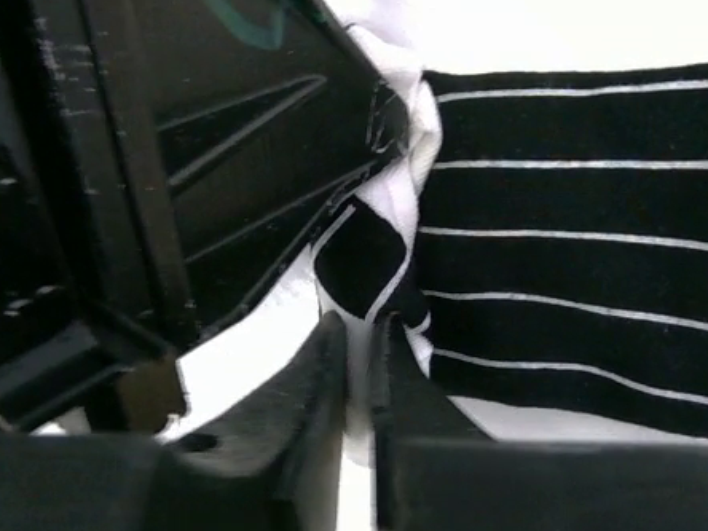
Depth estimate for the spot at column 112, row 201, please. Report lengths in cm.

6.4

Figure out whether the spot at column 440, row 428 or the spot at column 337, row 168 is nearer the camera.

spot at column 440, row 428

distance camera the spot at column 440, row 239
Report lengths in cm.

15.3

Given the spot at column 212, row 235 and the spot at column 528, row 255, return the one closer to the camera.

spot at column 212, row 235

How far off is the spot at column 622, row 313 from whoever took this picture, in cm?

14.4

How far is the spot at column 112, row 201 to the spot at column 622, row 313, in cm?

11.9

